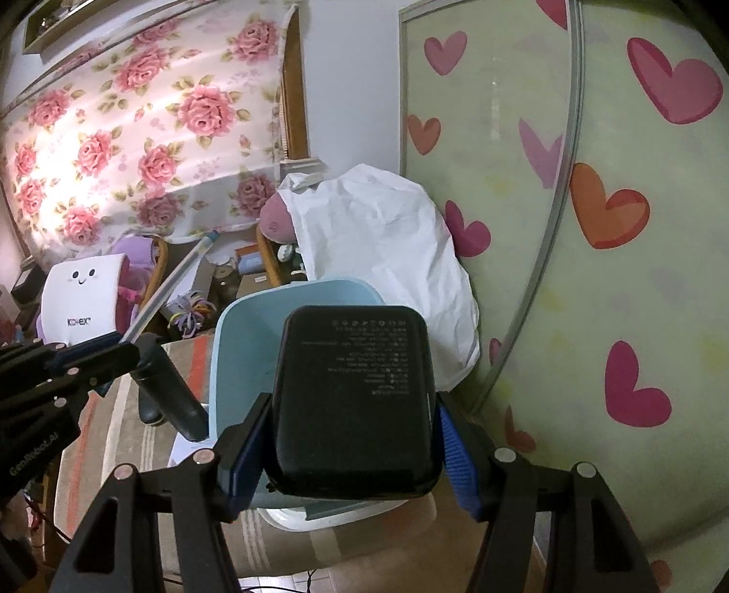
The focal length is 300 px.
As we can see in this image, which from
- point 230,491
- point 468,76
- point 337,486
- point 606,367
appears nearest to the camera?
point 230,491

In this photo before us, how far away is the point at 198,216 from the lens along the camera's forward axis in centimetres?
99.9

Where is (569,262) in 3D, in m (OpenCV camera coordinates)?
(0.454, -0.083, 0.543)

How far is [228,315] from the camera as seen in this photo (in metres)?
0.426

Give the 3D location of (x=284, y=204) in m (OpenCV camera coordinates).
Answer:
(-0.238, -0.280, 0.845)

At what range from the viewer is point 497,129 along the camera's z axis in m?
0.604

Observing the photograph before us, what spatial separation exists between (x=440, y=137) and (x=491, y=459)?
1006 millimetres

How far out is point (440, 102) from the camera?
0.791 m

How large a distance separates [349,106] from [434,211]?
0.543 metres

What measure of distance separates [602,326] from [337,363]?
2.073 feet

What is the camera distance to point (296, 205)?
824 mm

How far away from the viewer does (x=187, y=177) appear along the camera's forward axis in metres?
0.896

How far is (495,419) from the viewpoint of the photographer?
919 mm

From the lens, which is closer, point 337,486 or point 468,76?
point 337,486

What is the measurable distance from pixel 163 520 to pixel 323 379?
0.465 m

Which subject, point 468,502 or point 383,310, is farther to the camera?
point 383,310

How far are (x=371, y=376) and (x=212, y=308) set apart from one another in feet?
2.776

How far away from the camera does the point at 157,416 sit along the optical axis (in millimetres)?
411

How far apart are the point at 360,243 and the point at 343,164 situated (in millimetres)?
469

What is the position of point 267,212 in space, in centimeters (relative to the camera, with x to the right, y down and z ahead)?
(-29.9, -26.4, 87.0)

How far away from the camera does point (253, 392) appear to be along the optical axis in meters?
0.452

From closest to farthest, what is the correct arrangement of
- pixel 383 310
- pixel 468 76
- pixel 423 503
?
pixel 383 310 → pixel 423 503 → pixel 468 76
